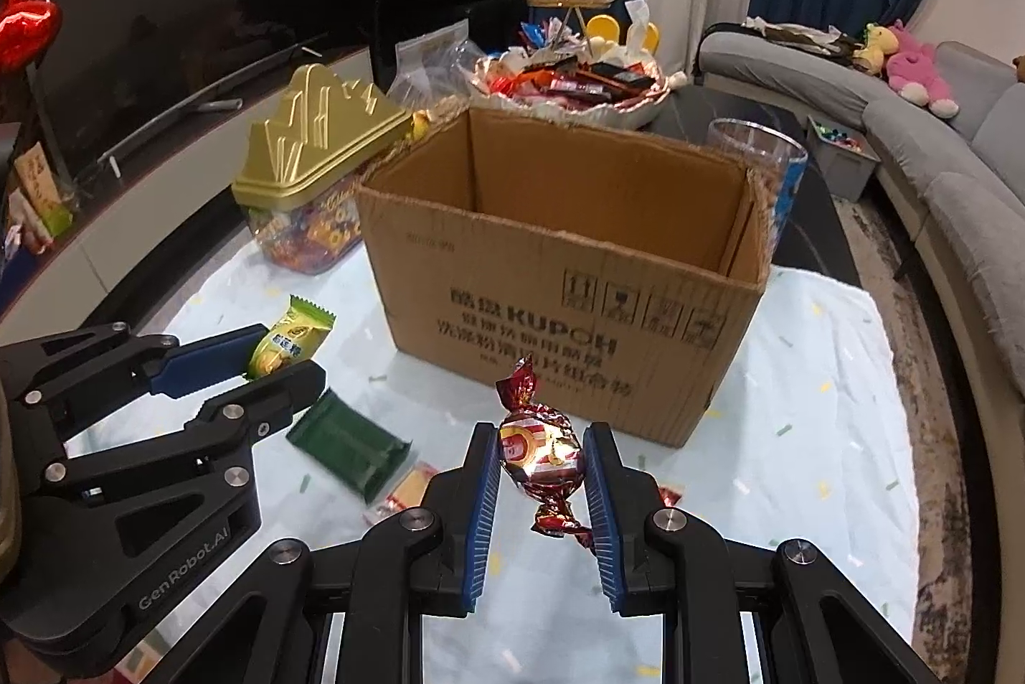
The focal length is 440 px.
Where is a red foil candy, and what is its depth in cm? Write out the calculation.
Position in the image: (544, 458)
Endpoints: (509, 474), (578, 443)
Span in pixels = √((578 − 509)² + (474 − 443)²) = 76 px
True span ≈ 1.9 cm
Distance from the camera = focal length × true span / span in pixels = 440 × 1.9 / 76 = 11.0 cm
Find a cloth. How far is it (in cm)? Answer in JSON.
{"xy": [799, 446], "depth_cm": 28.3}
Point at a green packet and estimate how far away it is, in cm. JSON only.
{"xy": [361, 452], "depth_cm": 27.1}
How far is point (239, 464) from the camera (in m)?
0.10
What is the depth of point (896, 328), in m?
0.91
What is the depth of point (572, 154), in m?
0.33
